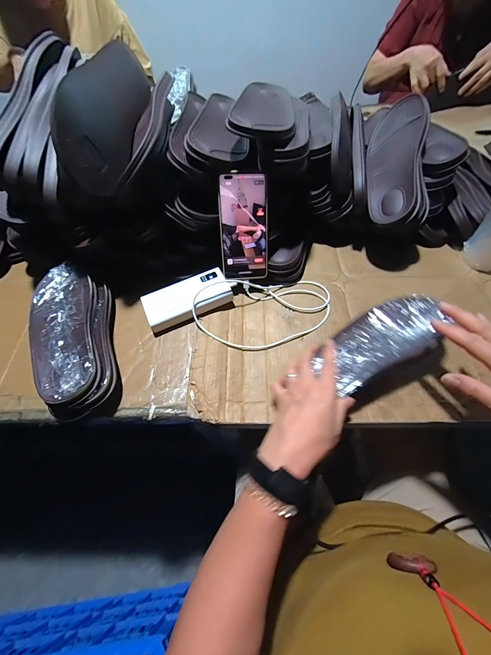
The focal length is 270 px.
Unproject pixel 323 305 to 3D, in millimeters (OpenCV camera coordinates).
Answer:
(136, -39, 468)

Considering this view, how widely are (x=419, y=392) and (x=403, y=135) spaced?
17.42 inches

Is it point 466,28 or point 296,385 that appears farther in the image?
point 466,28

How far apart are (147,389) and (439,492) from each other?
497 millimetres

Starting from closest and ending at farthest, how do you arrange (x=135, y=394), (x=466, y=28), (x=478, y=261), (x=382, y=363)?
(x=382, y=363), (x=135, y=394), (x=478, y=261), (x=466, y=28)

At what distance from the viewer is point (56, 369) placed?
1.168 ft

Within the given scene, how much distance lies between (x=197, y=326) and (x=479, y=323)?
36.7cm

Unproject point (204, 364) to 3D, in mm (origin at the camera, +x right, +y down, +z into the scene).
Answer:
(-63, 57, 406)

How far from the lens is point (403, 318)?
1.280 feet

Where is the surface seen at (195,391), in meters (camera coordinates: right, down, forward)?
(-0.072, 0.092, 0.385)

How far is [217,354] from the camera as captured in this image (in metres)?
0.419

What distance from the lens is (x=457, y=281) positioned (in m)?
0.480

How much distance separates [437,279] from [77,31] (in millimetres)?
1302

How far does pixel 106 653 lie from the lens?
505 millimetres

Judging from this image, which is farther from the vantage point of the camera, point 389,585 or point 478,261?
point 478,261

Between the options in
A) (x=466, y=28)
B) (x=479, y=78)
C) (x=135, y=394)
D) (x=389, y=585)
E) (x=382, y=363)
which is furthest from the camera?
(x=466, y=28)

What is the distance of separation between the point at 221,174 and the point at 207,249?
4.76 inches

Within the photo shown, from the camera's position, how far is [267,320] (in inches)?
18.10

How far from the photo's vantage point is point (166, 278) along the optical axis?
506mm

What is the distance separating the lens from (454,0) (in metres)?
0.821

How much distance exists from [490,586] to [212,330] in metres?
0.387

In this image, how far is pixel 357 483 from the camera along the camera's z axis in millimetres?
725

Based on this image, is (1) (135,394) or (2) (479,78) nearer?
(1) (135,394)
